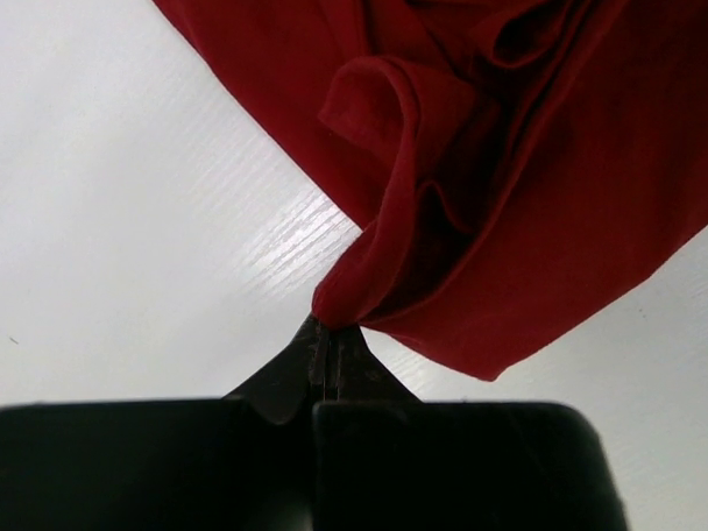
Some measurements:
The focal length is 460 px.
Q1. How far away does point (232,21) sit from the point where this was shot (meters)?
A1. 0.203 m

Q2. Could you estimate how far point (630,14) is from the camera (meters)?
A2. 0.165 m

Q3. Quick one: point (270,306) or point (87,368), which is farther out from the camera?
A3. Point (87,368)

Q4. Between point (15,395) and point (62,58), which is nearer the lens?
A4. Point (62,58)

